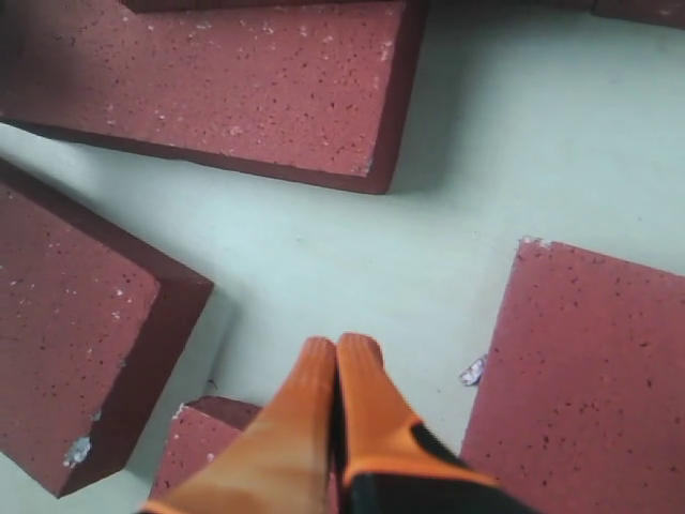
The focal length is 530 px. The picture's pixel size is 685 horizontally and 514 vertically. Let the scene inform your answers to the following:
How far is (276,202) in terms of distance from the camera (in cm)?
30.3

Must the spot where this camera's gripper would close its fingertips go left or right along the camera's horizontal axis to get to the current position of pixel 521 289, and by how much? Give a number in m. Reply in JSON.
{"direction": "right", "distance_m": 0.073}

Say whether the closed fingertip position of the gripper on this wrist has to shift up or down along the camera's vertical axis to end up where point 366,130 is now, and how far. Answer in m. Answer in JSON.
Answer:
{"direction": "up", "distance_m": 0.079}

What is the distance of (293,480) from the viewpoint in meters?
0.065

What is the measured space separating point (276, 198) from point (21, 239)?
0.139 m

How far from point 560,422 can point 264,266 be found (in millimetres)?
169

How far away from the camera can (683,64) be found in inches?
9.95

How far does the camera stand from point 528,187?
0.869 ft

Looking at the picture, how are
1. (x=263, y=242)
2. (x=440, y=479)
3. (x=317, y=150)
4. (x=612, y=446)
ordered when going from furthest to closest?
(x=263, y=242)
(x=317, y=150)
(x=612, y=446)
(x=440, y=479)

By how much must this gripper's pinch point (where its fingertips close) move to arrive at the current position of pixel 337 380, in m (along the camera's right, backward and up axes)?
(0.000, 0.023, 0.005)

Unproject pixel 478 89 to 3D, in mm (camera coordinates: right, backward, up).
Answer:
(73, -278, 76)

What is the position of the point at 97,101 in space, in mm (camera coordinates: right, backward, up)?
(-131, -287, 72)

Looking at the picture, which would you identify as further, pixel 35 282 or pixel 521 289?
pixel 35 282

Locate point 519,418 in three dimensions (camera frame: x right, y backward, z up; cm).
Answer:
(7.0, -20.8, -7.2)

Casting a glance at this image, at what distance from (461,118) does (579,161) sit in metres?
0.062

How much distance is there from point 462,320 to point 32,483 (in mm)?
281

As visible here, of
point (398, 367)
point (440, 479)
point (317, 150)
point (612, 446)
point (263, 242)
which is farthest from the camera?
point (263, 242)

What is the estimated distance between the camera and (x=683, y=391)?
19.4cm

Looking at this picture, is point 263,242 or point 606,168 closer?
point 606,168

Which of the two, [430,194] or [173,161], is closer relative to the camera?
[430,194]

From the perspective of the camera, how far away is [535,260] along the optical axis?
213 mm

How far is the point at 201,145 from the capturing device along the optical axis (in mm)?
264

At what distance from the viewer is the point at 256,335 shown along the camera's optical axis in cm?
29.6

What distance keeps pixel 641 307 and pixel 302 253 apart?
16.5 cm

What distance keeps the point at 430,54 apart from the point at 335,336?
0.162 metres

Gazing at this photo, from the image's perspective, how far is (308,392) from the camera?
0.294ft

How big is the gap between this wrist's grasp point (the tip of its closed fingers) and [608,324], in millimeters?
132
